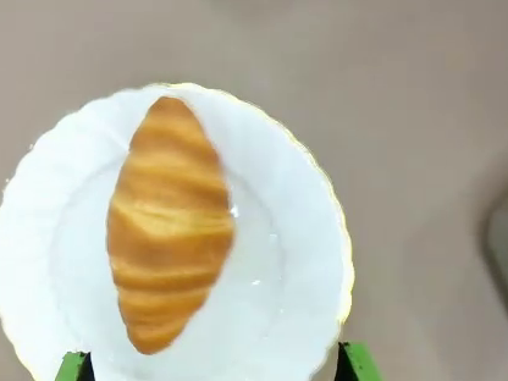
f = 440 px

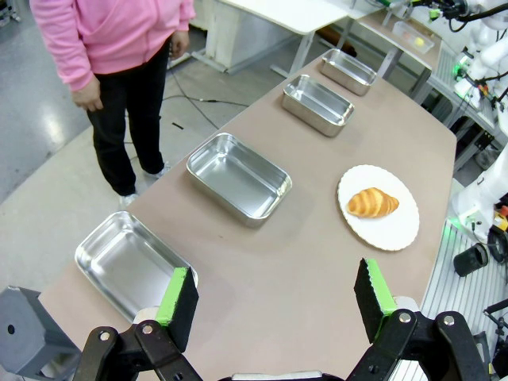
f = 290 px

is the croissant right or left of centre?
Right
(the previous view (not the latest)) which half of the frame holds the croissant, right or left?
Left
